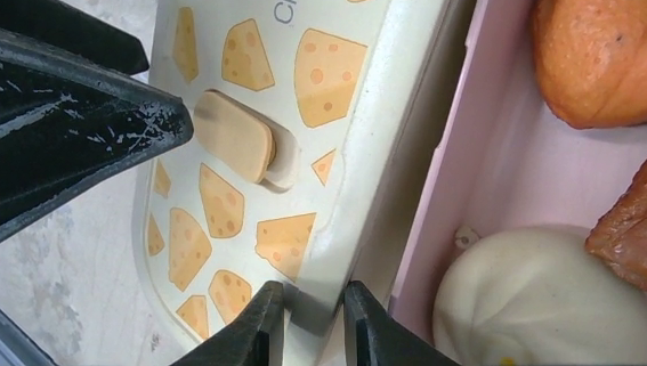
| the spot at pixel (561, 58) camera range (cm) | 11.8 |
| more remote of the spot at pixel (0, 324) and the spot at pixel (503, 39) | spot at pixel (0, 324) |
| the spot at pixel (475, 320) camera depth (cm) | 12.4 |
| the spot at pixel (354, 59) camera distance (cm) | 12.0 |
| far object the spot at pixel (207, 110) vs the spot at pixel (519, 243) | spot at pixel (207, 110) |
| estimated 3D distance, the spot at pixel (0, 324) to the spot at pixel (519, 243) (cm) | 51.5 |
| the spot at pixel (561, 58) distance from the spot at pixel (503, 39) (cm) | 1.5 |
| distance between the spot at pixel (354, 59) and the spot at pixel (207, 110) (cm) | 5.5 |
